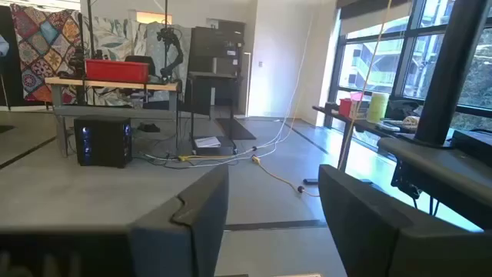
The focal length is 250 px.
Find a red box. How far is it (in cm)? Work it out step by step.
Location: (104, 70)
Endpoints: (116, 80), (117, 61)
Size in the image = √((117 - 116)² + (80 - 61)²) = 19 px
True size ≈ 19.4 cm
Depth = focal length · true size / size in the image = 250 · 19.4 / 19 = 255.3 cm
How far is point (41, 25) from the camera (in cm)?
435.1
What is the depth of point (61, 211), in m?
1.747
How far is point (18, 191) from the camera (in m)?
1.936
